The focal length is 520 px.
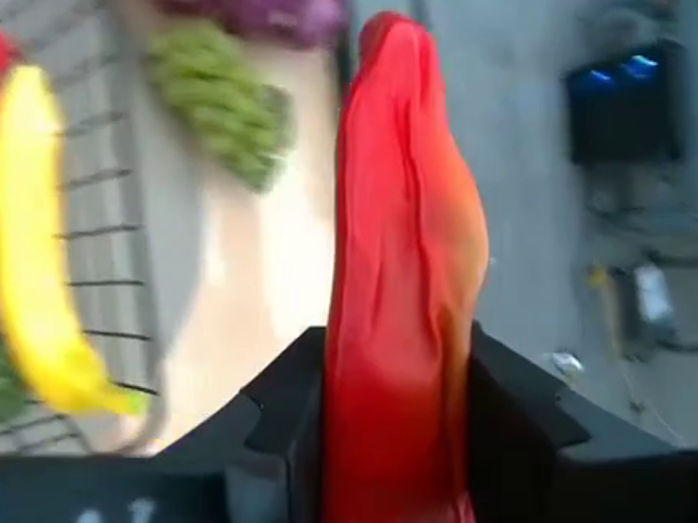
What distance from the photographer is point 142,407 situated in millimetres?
260

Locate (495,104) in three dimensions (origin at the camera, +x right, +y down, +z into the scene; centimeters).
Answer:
(68.3, -73.8, 245.7)

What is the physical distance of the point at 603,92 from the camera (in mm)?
2853

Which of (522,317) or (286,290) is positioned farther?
(522,317)

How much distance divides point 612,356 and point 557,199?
3.632ft

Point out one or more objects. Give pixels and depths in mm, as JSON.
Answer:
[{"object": "long red pepper", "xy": [395, 188], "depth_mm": 102}]

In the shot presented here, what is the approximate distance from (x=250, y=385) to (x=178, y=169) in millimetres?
357

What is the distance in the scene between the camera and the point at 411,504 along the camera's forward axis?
0.09 meters

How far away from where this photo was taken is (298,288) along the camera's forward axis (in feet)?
1.57

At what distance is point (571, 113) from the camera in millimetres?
2977

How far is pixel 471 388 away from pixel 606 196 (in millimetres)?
3489

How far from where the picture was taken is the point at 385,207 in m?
0.10

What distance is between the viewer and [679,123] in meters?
2.64

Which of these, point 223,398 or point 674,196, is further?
point 674,196

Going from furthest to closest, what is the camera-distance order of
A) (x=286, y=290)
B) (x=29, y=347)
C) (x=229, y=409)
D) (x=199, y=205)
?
(x=286, y=290) → (x=199, y=205) → (x=29, y=347) → (x=229, y=409)

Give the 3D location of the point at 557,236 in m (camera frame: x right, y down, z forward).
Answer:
(1.108, -0.135, 2.806)

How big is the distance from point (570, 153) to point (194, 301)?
116.05 inches

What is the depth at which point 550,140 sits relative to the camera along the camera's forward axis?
9.219 ft
